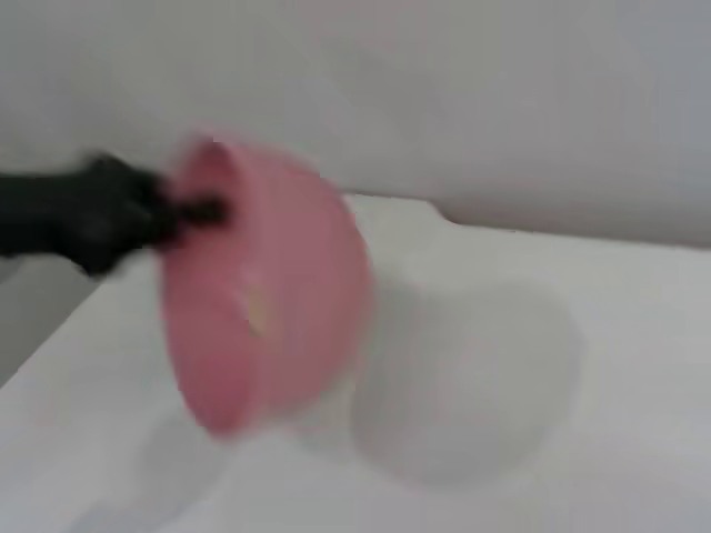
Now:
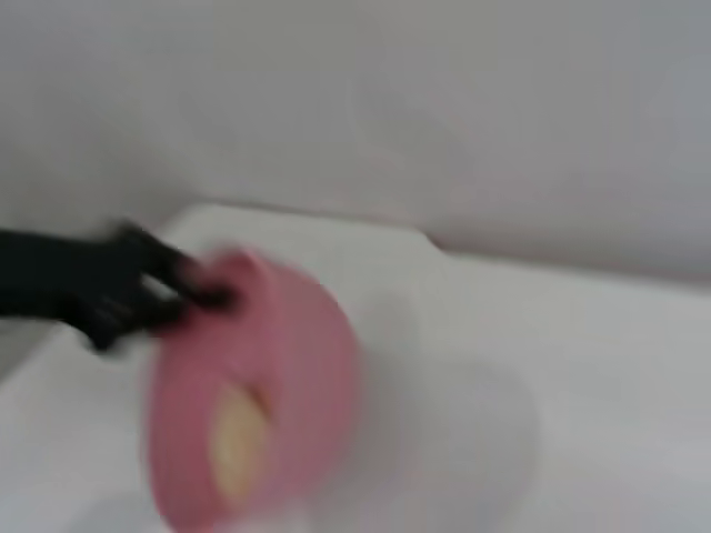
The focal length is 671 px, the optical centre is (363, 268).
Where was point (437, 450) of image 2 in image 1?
[474, 454]
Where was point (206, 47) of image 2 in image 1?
[233, 36]
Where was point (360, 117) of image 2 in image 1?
[392, 106]
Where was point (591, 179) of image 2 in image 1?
[639, 167]
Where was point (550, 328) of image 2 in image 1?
[595, 326]
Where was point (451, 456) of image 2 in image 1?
[489, 461]
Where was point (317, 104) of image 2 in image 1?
[347, 94]
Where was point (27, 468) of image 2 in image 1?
[54, 466]
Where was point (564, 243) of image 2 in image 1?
[608, 237]
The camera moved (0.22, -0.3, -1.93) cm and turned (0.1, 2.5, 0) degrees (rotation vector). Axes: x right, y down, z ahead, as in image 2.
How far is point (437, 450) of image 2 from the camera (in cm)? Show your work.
Same point in image 1: (474, 454)
Lens distortion: small
Corrected for the turn = (474, 454) rotated by (-0.1, -2.5, 0) degrees = (444, 454)
Parallax in x = 444 - 437 = 7 px, too small to triangulate
Depth ≈ 40.0 cm
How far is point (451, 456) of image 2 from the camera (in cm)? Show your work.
Same point in image 1: (489, 461)
Lens distortion: small
Corrected for the turn = (489, 461) rotated by (-0.1, -2.5, 0) degrees = (459, 461)
Parallax in x = 459 - 451 = 8 px, too small to triangulate
Depth ≈ 39.2 cm
